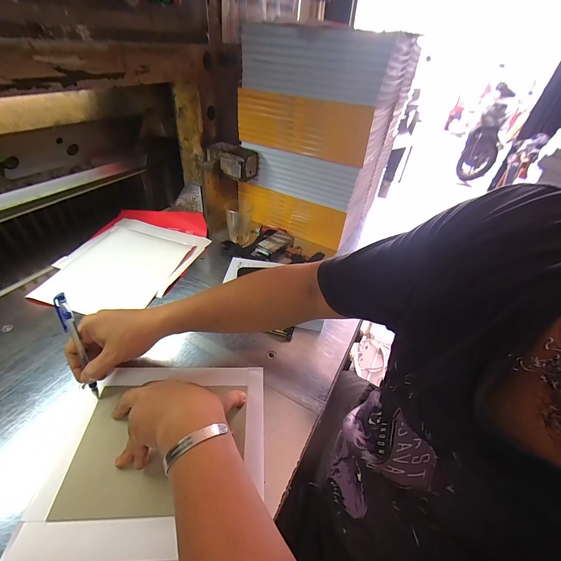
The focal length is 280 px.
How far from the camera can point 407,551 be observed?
0.18 metres

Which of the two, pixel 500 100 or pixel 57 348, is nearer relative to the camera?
pixel 57 348

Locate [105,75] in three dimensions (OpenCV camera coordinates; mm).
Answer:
(-260, -305, 423)

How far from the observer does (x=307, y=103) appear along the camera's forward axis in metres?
0.57

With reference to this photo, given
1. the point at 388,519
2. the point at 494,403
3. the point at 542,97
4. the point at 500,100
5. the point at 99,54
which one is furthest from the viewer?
the point at 500,100

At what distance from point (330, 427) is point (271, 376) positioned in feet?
0.58

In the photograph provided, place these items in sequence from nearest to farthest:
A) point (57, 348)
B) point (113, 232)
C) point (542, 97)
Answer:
1. point (57, 348)
2. point (113, 232)
3. point (542, 97)

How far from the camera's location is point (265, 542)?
213 mm

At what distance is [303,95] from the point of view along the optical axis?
56.6 cm

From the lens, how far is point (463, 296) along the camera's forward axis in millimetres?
218

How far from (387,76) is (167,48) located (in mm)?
369

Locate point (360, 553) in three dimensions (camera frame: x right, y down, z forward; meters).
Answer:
(0.065, 0.221, 0.231)

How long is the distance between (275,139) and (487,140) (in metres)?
2.40

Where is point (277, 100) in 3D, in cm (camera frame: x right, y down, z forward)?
(-0.6, -37.8, 59.7)

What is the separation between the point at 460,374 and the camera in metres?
0.20

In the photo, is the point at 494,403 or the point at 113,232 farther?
the point at 113,232

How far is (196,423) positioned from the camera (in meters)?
0.27

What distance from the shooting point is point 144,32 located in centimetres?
42.0

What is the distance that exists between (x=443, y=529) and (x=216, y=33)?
0.80 meters

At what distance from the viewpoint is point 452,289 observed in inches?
9.09

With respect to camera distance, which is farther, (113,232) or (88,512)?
(113,232)

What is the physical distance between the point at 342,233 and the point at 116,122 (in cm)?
52.9

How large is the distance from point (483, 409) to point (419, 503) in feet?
0.26
